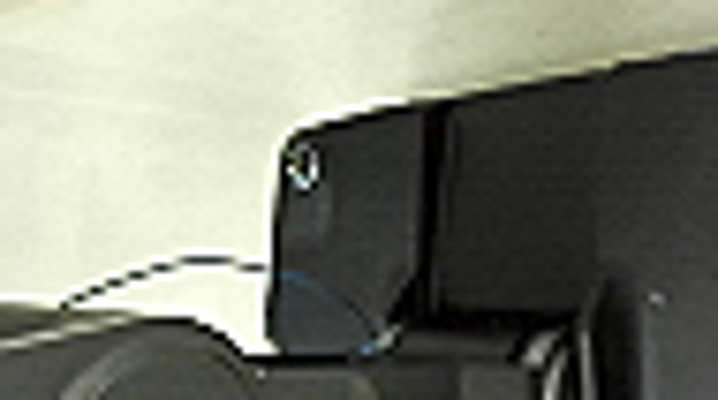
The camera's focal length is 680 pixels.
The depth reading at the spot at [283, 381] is thirty-four centimetres.
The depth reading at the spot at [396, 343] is sixty-four centimetres.
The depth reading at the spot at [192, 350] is twenty-nine centimetres.
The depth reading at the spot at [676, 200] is fifty-five centimetres.
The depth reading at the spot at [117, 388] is twenty-six centimetres.
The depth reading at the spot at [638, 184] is fifty-seven centimetres.
